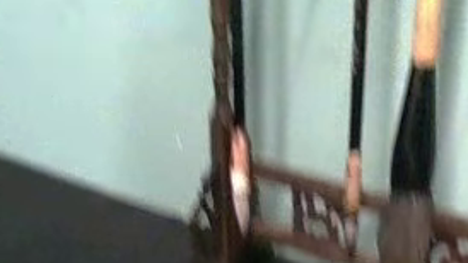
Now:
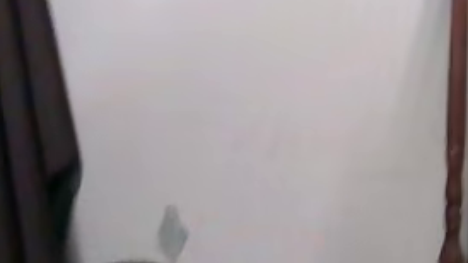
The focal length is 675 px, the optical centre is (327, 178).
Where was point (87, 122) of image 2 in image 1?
out of view
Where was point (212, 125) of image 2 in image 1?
out of view
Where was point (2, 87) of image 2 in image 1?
out of view
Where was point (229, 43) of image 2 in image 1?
out of view
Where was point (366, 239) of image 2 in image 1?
[157, 104]
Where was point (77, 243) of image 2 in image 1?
out of view
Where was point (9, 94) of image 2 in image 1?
out of view
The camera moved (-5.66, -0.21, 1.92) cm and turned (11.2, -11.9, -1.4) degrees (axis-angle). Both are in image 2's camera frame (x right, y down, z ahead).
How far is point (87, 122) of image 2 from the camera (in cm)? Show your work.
Same point in image 1: out of view, so can't triangulate
Depth ≈ 91.0 cm
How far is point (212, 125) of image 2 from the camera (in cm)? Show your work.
Same point in image 1: out of view, so can't triangulate
Depth ≈ 71.0 cm
